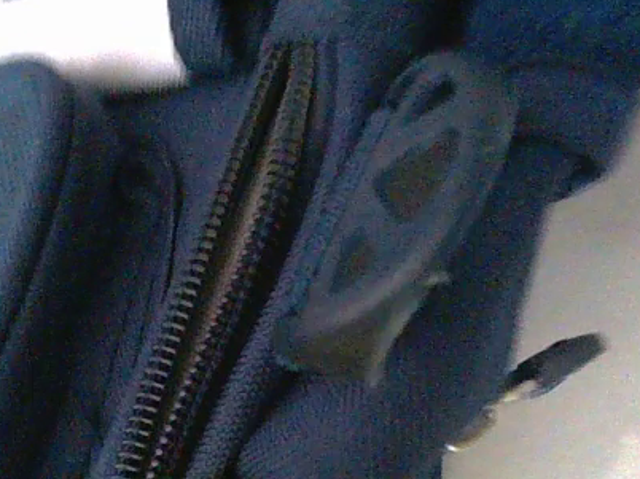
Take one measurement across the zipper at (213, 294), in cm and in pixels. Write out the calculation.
Real size ≈ 1.2 cm
Opposite edges: (181, 282), (258, 312)
Size in the image = sqrt((258 - 181)^2 + (312 - 282)^2) = 83 px
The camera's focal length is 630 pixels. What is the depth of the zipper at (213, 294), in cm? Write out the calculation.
Depth = focal length * real size / size in the image = 630 * 1.2 / 83 = 9.1 cm
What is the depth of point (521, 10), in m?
0.078
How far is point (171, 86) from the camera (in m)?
0.138
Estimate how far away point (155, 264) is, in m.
0.131
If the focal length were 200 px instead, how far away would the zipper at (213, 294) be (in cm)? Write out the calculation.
Depth = focal length * real size / size in the image = 200 * 1.2 / 83 = 2.9 cm
